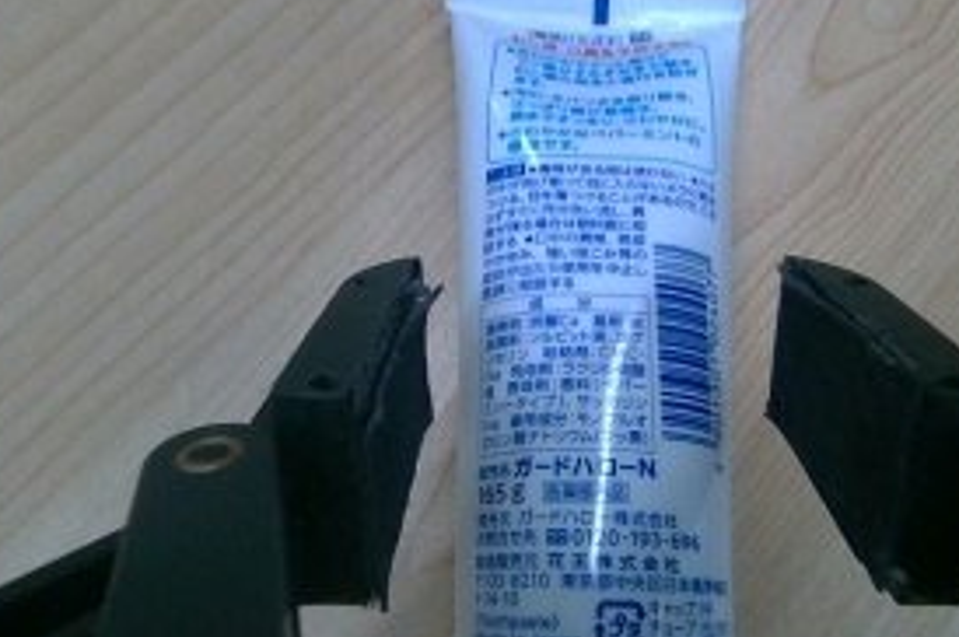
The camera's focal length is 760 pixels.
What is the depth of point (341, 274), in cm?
14.8
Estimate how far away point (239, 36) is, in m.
0.163
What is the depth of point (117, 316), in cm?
14.6
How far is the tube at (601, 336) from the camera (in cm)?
12.0
